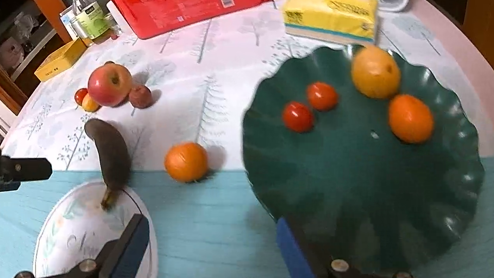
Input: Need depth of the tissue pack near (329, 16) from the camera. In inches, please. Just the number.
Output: 9.7
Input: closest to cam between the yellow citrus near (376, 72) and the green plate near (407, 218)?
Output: green plate
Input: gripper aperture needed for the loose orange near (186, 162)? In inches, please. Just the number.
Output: 1.6
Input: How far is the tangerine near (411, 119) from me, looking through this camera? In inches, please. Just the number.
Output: 5.7
